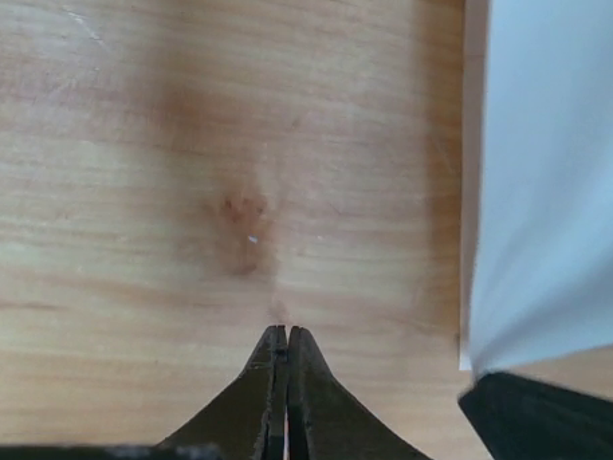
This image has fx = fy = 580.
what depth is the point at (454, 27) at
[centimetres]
13.5 centimetres.
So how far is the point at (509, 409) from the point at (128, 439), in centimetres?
11.8 centimetres.
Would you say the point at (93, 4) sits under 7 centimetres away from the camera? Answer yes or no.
No.
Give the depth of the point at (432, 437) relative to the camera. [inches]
8.3 inches.
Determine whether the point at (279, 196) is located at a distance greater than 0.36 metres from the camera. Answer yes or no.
No.
